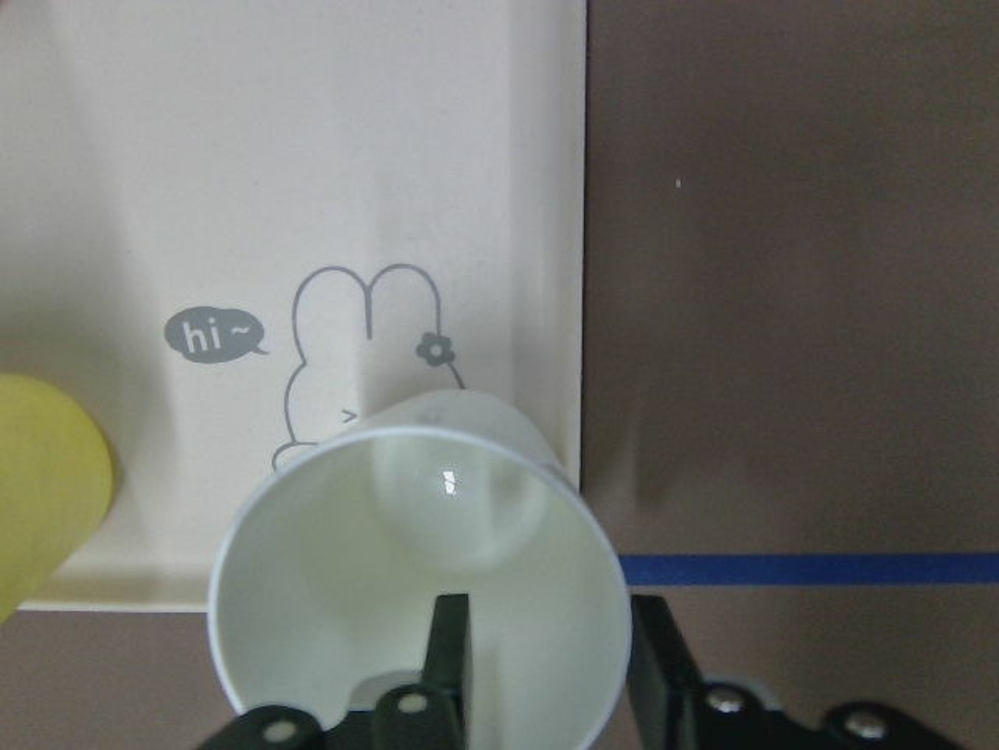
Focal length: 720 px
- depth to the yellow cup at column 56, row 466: 0.183 m
